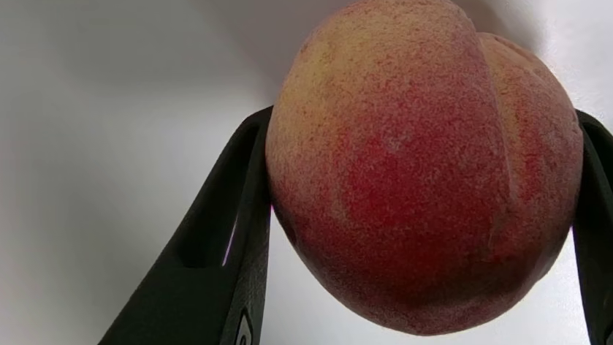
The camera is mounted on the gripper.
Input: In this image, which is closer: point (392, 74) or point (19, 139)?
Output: Point (392, 74)
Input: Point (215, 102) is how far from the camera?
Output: 6.1 inches
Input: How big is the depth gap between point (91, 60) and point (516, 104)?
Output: 2.8 inches
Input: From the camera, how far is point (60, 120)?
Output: 6.6 inches
